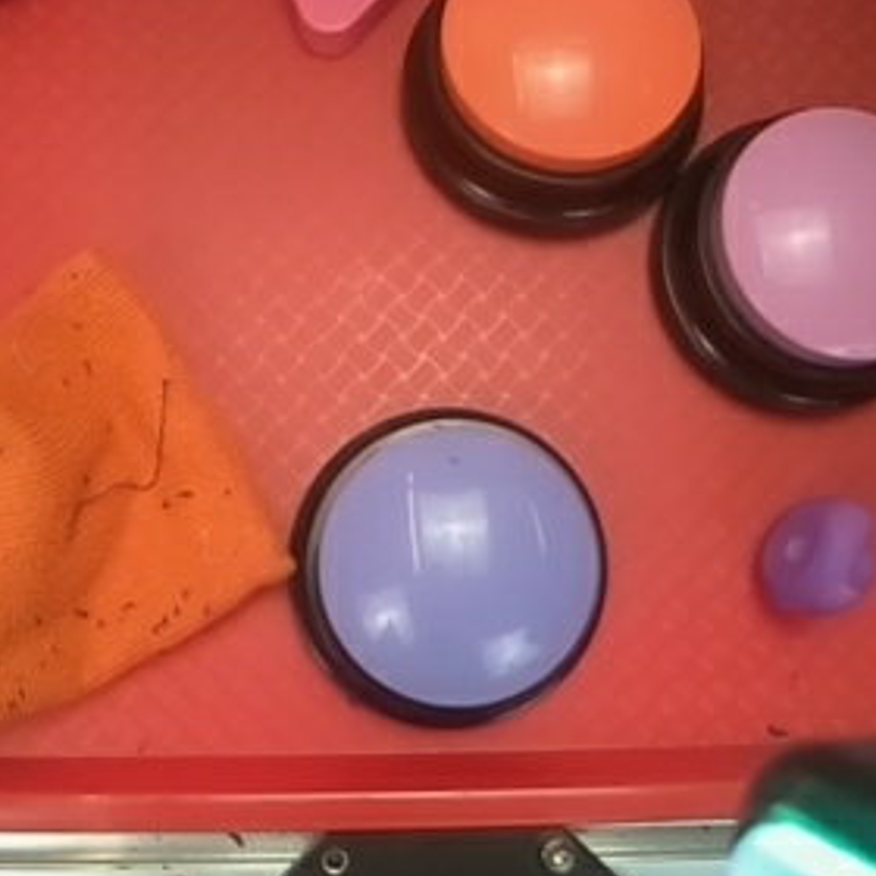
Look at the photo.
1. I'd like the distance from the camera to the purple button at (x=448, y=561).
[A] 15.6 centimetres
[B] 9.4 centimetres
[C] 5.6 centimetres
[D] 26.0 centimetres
D
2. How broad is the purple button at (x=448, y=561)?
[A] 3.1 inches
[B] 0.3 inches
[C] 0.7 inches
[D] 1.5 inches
A
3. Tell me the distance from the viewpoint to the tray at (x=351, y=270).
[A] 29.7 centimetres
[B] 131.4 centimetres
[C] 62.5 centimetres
A
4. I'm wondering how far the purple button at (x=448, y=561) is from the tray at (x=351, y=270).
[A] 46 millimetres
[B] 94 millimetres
B
